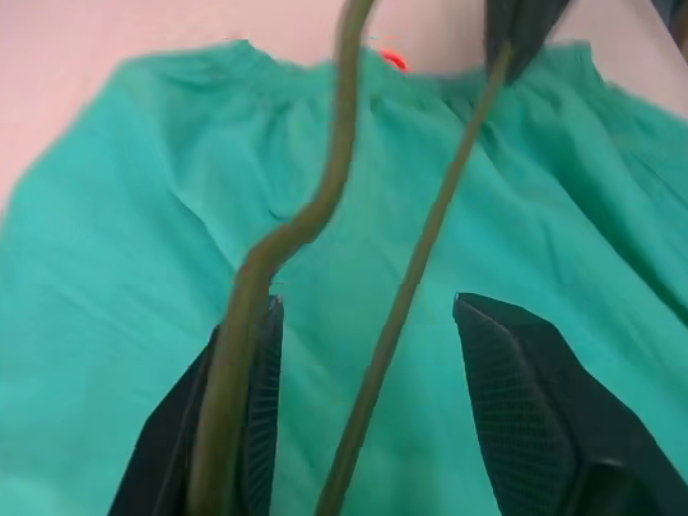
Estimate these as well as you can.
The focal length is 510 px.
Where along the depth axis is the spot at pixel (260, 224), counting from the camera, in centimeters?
22.2
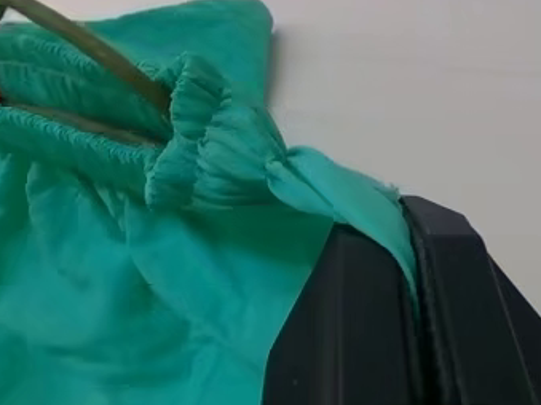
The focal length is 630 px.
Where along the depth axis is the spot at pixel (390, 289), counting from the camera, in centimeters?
6.8
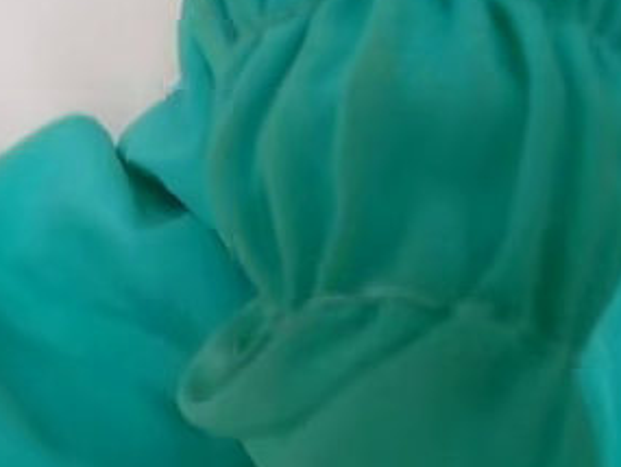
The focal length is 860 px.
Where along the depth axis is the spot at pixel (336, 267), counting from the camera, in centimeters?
6.3
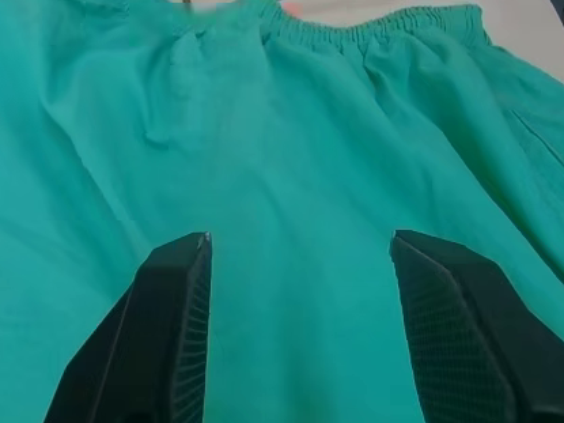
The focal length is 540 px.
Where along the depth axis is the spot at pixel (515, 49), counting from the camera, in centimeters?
29.8
